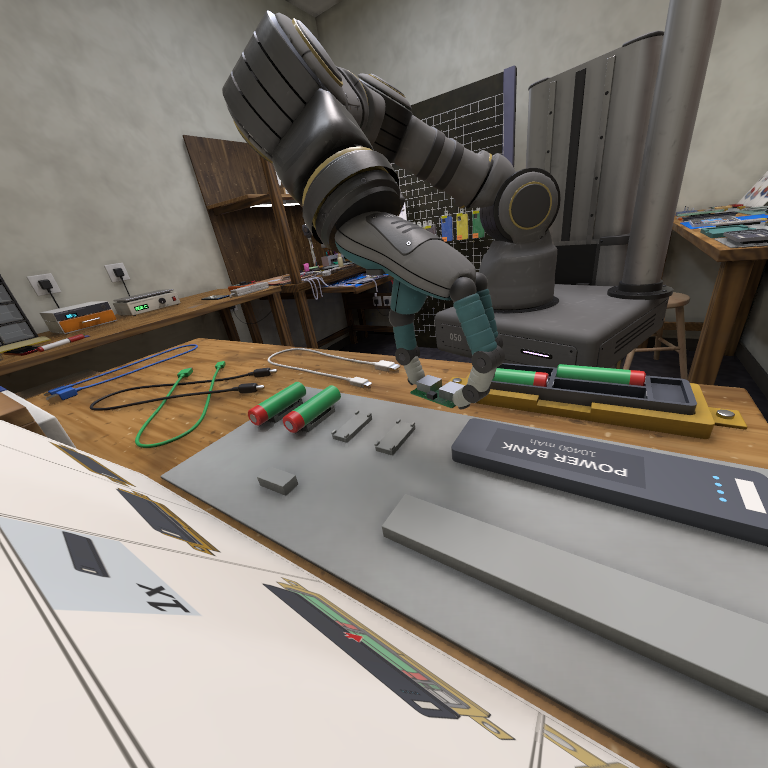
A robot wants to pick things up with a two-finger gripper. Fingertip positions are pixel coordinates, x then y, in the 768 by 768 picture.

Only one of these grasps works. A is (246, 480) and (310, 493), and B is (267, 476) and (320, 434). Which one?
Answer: A

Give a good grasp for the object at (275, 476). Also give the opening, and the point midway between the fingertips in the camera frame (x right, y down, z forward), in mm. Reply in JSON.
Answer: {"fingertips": [[260, 501], [295, 469]], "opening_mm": 36, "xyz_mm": [-78, 75, 245]}

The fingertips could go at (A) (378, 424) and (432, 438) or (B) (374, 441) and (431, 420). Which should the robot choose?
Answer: A

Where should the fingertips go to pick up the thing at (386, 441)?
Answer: [[385, 471], [404, 413]]

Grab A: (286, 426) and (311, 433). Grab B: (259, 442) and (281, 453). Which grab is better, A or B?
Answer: A

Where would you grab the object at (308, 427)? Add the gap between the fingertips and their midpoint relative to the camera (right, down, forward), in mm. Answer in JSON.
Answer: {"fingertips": [[276, 439], [351, 398]], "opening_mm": 88, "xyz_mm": [-65, 32, 321]}

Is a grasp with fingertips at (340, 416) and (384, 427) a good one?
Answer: Yes

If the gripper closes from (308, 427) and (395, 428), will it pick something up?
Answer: No

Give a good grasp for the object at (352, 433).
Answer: [[321, 454], [380, 407]]

